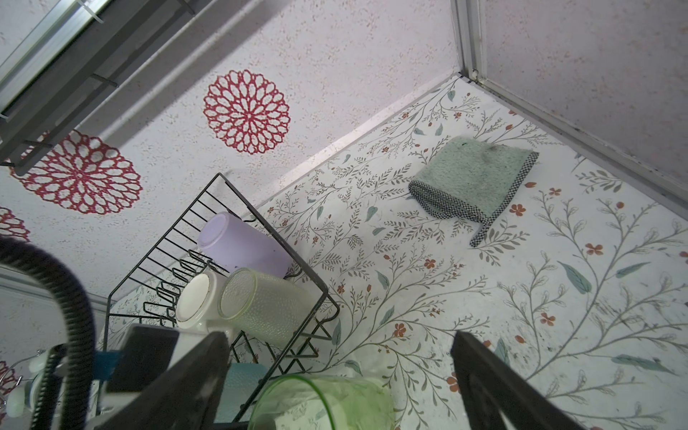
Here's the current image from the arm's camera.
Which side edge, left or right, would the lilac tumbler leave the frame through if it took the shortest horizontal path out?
left

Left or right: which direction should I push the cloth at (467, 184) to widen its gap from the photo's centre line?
right

